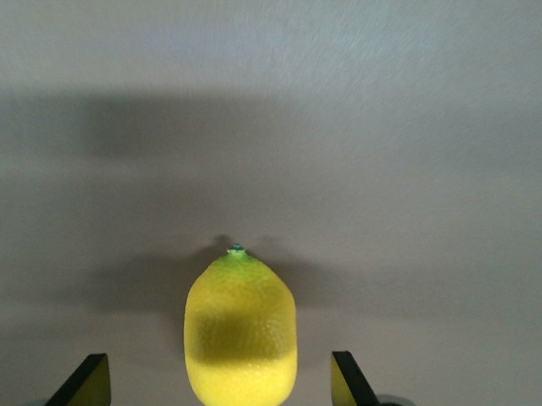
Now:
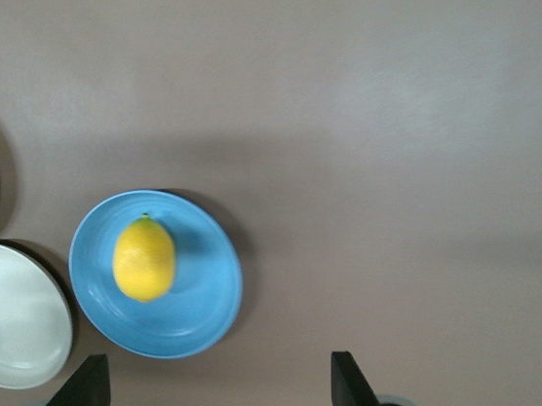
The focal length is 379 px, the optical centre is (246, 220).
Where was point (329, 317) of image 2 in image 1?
[102, 230]
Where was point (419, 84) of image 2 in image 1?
out of view
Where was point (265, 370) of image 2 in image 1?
[2, 335]
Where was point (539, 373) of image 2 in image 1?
[470, 318]
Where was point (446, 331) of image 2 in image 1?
[321, 251]
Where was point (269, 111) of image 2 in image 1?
out of view
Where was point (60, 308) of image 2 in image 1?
out of view
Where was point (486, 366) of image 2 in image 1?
[388, 311]
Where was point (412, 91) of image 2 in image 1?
out of view
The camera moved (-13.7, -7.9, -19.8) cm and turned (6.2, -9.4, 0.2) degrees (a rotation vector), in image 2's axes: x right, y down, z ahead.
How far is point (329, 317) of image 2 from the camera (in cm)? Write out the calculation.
Match in image 1: (102, 230)
Lens distortion: small
With the camera's turn undone = (102, 230) rotated by (-6.2, 9.4, -0.2) degrees = (169, 270)
Shift in x = 169 - 329 = -160 px
Pixels from centre = 169 - 246 = -77 px
Depth = (focal length * move right - pixels from centre * move ahead) / shift = (379 * (-13.7) - (-77) * (-19.8)) / (-160) = (-5192.3 - 1524.6) / (-160) = -6716.9 / (-160) = 42.0 cm
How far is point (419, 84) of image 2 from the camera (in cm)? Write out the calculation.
Match in image 1: out of view, so can't triangulate
Estimated depth: about 34.8 cm
